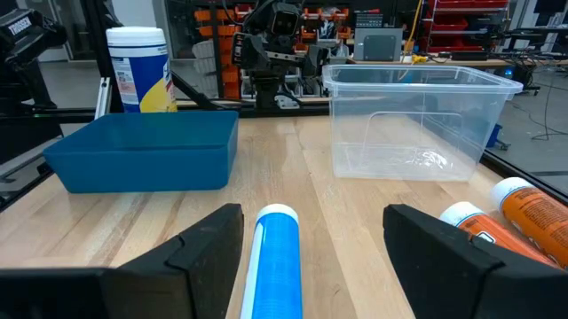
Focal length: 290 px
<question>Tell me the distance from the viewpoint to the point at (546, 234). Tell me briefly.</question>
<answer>Looks like 28.6 cm.</answer>
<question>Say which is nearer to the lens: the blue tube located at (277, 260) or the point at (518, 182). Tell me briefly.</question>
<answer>the blue tube located at (277, 260)</answer>
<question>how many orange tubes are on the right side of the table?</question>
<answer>two orange tubes</answer>
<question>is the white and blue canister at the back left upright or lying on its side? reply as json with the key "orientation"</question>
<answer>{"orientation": "upright"}</answer>
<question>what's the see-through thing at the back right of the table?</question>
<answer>it's a clear plastic bin.</answer>
